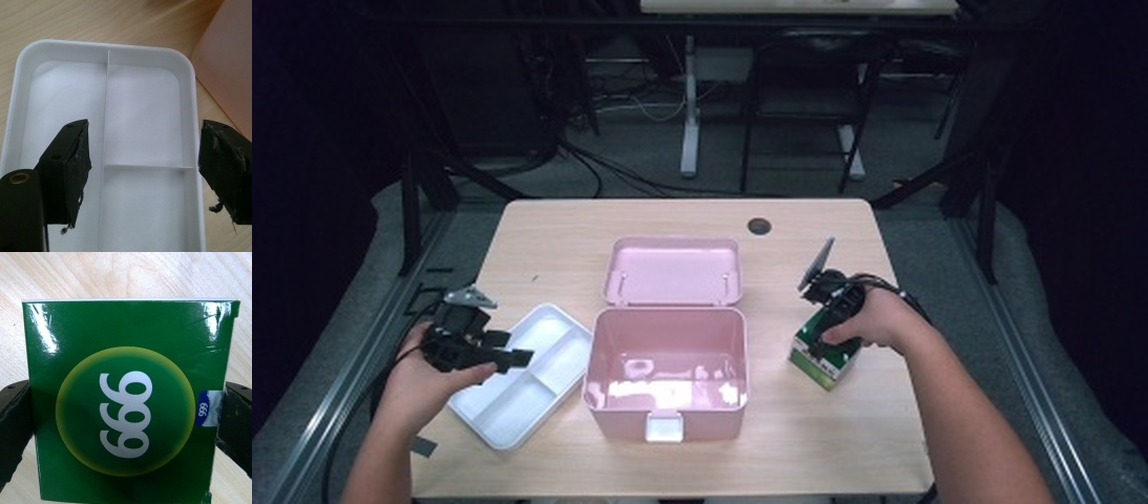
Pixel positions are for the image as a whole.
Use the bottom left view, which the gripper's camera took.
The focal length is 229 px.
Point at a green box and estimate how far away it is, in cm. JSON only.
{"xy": [127, 357], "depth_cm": 8.1}
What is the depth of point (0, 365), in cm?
16.3
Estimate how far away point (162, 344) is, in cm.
7.9
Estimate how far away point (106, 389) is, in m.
0.084
